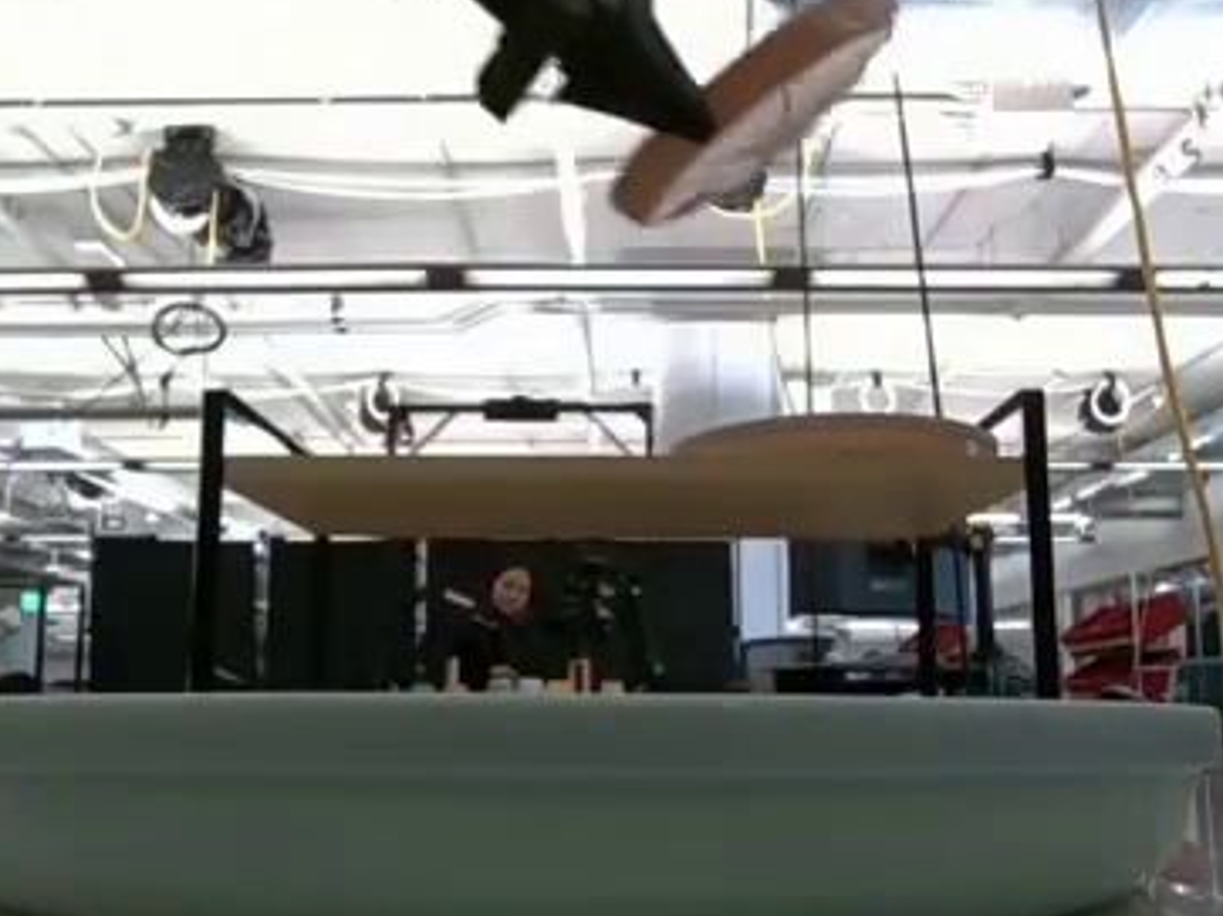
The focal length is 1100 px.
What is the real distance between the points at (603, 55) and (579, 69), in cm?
2.3
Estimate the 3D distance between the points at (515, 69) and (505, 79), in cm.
0.6
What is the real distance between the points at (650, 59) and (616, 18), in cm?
3.0
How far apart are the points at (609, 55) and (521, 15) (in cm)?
8.7
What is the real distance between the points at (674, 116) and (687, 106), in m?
0.008
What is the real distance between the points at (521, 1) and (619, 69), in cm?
9.1
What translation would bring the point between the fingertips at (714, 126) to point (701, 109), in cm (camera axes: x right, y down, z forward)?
-0.7, -0.3, -1.2
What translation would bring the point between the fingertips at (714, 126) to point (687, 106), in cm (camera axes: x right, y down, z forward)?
-1.4, -0.4, -1.3
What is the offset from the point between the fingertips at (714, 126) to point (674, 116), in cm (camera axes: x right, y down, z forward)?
-2.0, -0.1, -1.0
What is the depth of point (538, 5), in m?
0.424
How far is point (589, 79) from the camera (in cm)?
50.7
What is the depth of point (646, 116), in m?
0.521
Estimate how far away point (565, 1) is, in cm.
42.4
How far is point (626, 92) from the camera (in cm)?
51.3
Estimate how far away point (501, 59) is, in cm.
44.0
